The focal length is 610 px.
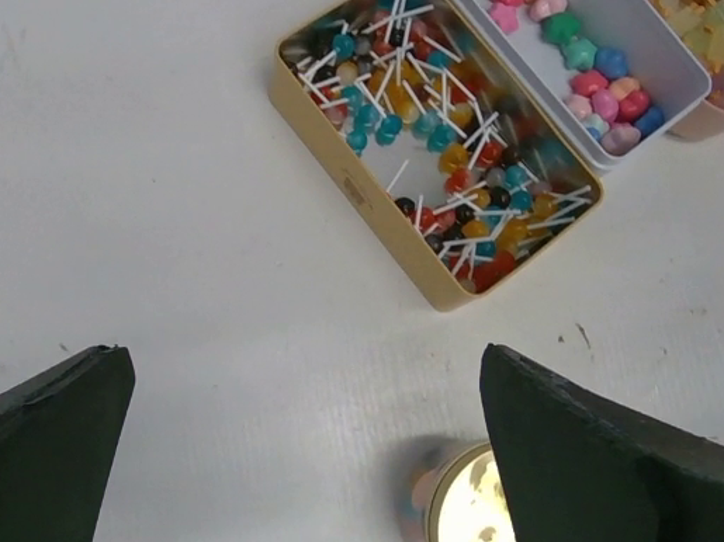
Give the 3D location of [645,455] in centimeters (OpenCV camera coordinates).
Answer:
(3.7, 2.4, 8.1)

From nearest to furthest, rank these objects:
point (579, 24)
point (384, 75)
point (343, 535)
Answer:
point (343, 535) → point (384, 75) → point (579, 24)

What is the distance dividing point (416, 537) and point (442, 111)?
0.263 meters

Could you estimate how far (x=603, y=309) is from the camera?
40.6cm

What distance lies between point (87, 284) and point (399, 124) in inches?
8.59

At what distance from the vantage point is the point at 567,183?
38.7cm

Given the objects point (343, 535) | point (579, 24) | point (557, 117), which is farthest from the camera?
point (579, 24)

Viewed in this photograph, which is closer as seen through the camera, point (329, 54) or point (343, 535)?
point (343, 535)

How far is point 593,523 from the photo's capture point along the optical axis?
0.296ft

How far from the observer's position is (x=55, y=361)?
1.081 ft

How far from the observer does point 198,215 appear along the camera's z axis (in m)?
0.366

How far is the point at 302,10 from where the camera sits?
16.27 inches

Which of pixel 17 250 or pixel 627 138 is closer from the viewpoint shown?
pixel 17 250

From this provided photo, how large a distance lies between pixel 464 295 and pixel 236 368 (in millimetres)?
137

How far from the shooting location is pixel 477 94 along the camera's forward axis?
1.328ft

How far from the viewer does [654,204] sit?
1.417 ft

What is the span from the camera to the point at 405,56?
396 mm

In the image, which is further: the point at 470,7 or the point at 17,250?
the point at 470,7

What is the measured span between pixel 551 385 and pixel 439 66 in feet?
1.070

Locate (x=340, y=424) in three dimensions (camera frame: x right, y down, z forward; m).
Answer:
(-0.012, 0.091, 0.353)

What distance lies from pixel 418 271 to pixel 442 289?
19mm

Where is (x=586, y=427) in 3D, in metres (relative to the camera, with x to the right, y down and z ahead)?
(0.034, 0.024, 0.093)

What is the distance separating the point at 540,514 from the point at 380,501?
25.5cm
